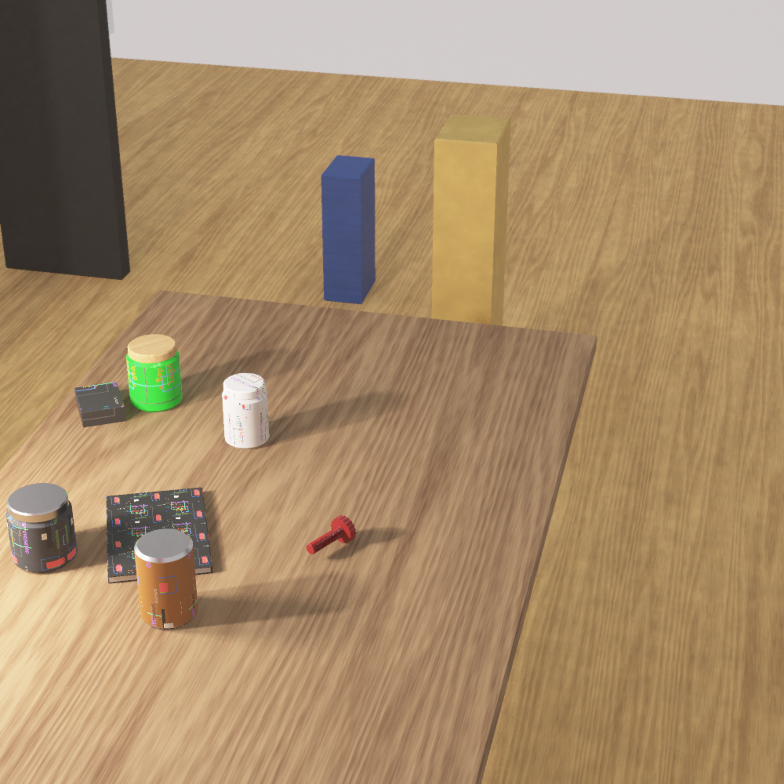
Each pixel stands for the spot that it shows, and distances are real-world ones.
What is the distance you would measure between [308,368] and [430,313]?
6.386ft

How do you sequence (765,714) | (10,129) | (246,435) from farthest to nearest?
(10,129), (765,714), (246,435)

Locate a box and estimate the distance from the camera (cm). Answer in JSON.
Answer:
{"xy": [99, 404], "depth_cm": 239.1}

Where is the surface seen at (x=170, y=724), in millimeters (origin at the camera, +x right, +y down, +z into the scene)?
(-260, 391, 1769)

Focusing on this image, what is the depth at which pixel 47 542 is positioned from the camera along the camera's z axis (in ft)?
6.595

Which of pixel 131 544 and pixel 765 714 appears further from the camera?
pixel 765 714

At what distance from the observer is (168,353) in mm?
2389

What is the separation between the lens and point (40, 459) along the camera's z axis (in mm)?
2298

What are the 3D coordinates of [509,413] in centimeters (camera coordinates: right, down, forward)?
(18.9, 3.5, 242.4)

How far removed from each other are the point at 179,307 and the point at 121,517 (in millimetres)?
715

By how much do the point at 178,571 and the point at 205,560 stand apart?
0.156 metres

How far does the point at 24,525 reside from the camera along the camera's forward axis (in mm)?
1998

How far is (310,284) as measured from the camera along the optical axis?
4.655 meters

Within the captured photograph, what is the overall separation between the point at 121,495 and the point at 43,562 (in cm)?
19.8

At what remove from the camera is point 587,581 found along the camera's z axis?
10.797ft

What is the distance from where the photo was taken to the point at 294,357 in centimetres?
259.7

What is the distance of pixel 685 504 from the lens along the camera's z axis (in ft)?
11.688

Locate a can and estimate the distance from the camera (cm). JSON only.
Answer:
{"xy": [166, 578], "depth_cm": 188.8}

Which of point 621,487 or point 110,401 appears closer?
point 110,401
